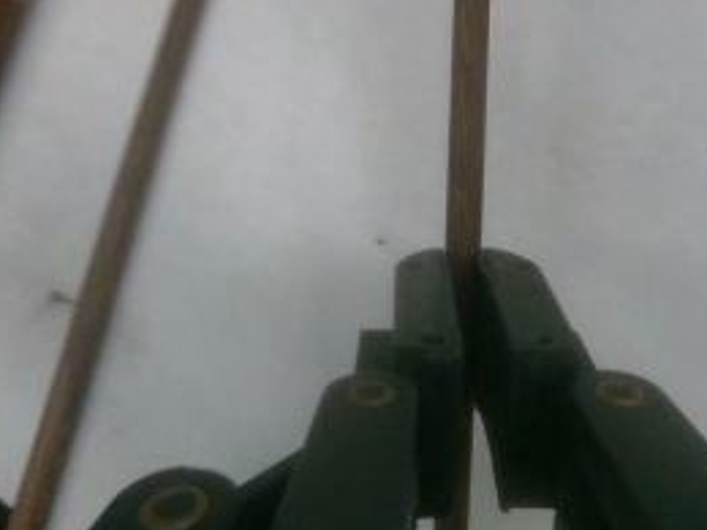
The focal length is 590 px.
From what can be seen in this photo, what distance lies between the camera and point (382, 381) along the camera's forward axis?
0.07m

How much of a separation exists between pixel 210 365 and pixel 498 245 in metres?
0.07

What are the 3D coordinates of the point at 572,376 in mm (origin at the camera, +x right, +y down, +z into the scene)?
(26, 13, 69)

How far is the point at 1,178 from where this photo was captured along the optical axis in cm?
13.8

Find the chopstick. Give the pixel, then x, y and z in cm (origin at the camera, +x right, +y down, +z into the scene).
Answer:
[466,93], at (1.8, -2.6, 8.9)

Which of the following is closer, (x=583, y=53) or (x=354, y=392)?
(x=354, y=392)

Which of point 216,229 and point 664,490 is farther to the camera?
point 216,229

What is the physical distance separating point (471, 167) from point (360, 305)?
0.06 meters

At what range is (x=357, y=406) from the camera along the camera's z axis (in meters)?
0.07

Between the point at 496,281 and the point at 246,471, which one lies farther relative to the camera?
the point at 246,471

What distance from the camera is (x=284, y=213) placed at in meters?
0.14

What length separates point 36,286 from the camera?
0.459 ft

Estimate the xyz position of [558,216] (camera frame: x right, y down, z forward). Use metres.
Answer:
(0.048, -0.011, 0.133)

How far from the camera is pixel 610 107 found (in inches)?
5.12

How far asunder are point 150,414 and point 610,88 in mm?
130

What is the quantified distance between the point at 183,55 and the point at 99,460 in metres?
0.10

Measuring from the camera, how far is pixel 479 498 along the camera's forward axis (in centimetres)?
13.6

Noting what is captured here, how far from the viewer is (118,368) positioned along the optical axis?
14.1 cm
